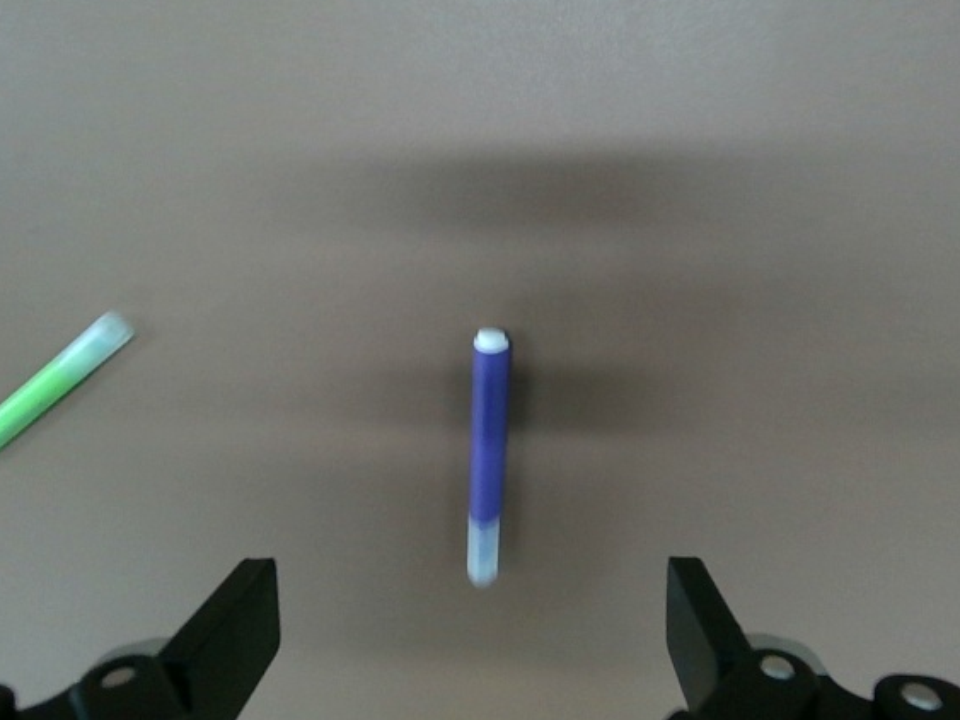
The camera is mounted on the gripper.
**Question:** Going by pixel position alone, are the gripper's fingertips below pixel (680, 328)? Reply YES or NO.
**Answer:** YES.

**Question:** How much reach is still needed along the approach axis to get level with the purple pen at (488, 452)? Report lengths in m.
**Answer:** About 0.138 m.

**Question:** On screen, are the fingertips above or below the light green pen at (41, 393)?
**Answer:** Below.

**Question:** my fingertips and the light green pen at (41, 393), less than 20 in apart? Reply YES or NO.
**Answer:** YES.

